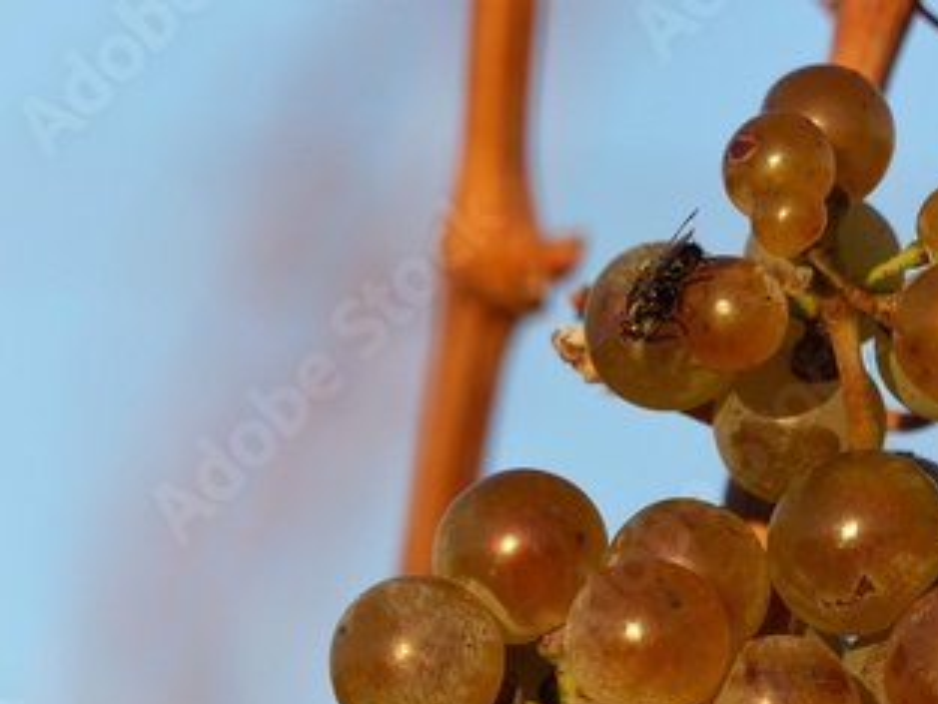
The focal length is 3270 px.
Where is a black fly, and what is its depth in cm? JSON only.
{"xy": [660, 286], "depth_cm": 24.7}
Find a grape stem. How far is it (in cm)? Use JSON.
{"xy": [852, 375], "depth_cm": 24.6}
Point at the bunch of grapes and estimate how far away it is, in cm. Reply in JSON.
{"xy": [810, 633], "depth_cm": 25.0}
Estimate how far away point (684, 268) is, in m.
0.247
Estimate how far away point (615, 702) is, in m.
0.240
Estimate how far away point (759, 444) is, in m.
0.256
